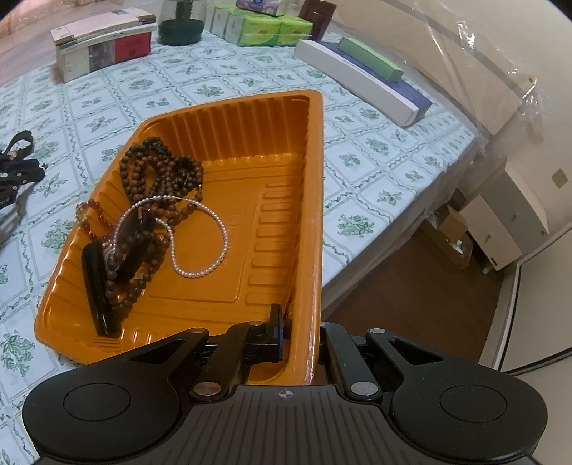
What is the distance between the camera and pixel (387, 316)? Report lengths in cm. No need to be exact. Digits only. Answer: 89
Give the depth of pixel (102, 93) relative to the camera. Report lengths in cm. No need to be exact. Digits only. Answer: 32
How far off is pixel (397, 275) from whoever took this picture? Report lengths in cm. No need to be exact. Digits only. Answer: 99
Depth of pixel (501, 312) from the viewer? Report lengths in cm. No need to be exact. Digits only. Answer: 101
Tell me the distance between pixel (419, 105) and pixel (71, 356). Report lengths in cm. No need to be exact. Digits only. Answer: 77
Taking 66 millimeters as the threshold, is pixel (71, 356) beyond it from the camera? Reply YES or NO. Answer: YES
